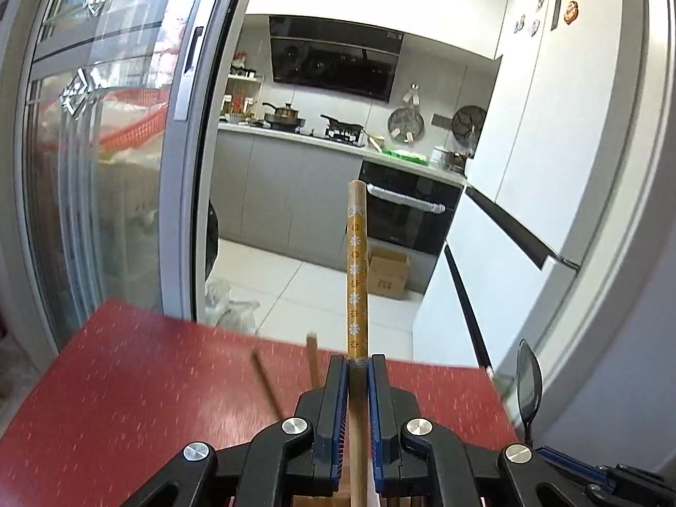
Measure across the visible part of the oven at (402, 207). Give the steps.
Actual size ≈ 44.8 cm
Opposite edges: (393, 244), (412, 173)
Size in the image = √((412 − 393)² + (244 − 173)²) = 73 px
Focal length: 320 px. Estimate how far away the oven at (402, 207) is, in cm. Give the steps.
Distance from the camera = focal length × actual size / size in the image = 320 × 44.8 / 73 = 196.4 cm
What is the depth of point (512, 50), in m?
0.884
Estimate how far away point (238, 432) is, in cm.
35.3
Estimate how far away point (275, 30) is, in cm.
159.2
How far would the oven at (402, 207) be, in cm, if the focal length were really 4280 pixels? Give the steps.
Distance from the camera = focal length × actual size / size in the image = 4280 × 44.8 / 73 = 2626.6 cm
